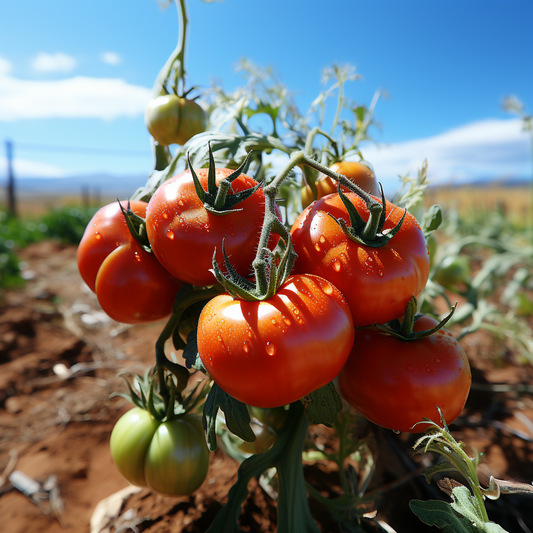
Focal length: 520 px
Query: Would you mind estimating how wide the green leaf near (230, 414) is?
Result: 24 millimetres
Query: Along whichever side is longest, how long is the ripe red tomato near (276, 341)?
Result: 69 millimetres
Query: Depth reading at the ripe red tomato near (276, 341)?
Result: 228 millimetres
